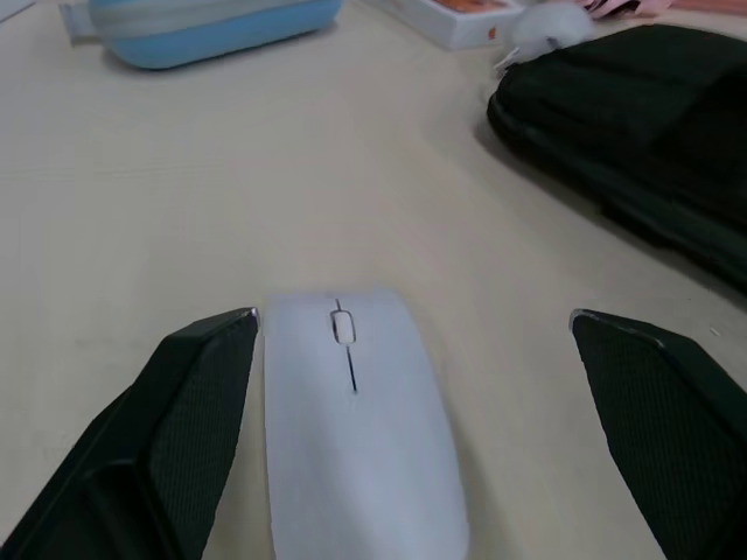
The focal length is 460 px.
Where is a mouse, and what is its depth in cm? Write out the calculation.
Location: (358, 433)
Edges: (265, 434), (448, 422)
Apparent size = sqrt((448 - 265)**2 + (434 - 422)**2) = 183 px
Physical size ~ 5.6 cm
Depth = focal length * physical size / apparent size = 460 * 5.6 / 183 = 14.1 cm
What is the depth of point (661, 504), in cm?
7.1
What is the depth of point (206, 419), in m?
0.073
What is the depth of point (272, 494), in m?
0.126
